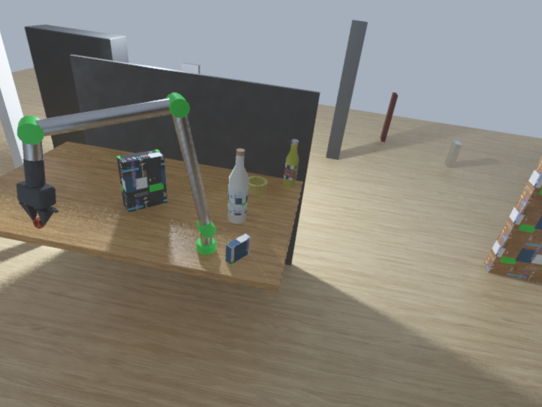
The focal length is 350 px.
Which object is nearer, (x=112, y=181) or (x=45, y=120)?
(x=45, y=120)

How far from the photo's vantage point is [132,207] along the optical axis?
1405 mm

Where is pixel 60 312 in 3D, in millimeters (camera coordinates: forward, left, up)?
(1809, 1067, -551)

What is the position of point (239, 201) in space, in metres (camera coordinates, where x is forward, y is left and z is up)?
(1.357, 0.122, 0.007)

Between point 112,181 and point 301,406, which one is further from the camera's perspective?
point 112,181

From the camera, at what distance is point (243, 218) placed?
4.630 ft

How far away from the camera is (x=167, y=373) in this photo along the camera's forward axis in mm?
1579

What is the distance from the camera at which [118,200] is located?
1.470 metres

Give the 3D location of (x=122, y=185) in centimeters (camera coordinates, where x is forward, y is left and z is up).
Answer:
(137.2, 57.1, 7.1)

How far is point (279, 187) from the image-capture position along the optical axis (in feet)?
5.589

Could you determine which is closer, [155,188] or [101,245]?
[101,245]

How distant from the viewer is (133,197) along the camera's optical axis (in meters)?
1.387

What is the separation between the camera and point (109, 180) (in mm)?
1603

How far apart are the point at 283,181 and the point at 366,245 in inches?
43.42

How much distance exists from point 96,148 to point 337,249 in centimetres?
162.4

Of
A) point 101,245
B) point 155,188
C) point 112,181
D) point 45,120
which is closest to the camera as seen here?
point 45,120

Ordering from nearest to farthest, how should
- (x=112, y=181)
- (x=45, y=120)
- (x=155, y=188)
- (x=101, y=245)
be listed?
1. (x=45, y=120)
2. (x=101, y=245)
3. (x=155, y=188)
4. (x=112, y=181)

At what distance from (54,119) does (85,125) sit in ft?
0.212

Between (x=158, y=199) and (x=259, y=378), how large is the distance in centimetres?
92.0

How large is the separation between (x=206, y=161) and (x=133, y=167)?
693mm

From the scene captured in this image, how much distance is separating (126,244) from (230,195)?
40.6 centimetres

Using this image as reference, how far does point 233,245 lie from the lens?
117.4cm

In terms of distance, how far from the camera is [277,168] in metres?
1.942
